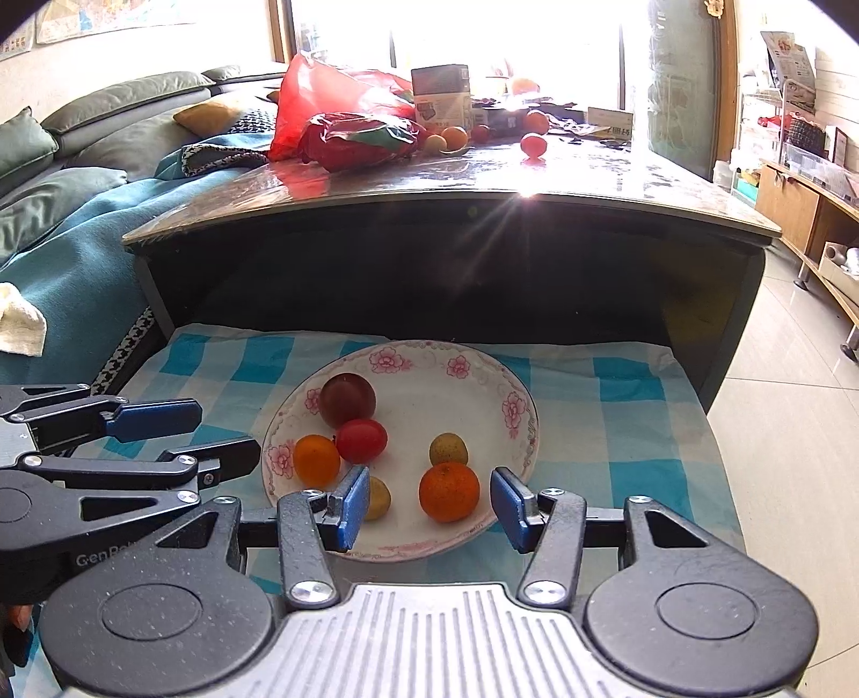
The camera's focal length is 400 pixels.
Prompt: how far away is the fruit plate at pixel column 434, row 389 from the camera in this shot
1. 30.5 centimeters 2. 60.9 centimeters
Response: 1. 30.5 centimeters

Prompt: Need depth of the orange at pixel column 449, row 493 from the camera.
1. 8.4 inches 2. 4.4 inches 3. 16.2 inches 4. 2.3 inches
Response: 1. 8.4 inches

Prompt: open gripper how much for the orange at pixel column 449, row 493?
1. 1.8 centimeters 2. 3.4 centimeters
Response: 2. 3.4 centimeters

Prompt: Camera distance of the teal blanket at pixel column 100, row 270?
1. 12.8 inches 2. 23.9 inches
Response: 1. 12.8 inches

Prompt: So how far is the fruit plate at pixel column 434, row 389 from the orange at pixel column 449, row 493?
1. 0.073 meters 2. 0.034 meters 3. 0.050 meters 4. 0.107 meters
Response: 4. 0.107 meters

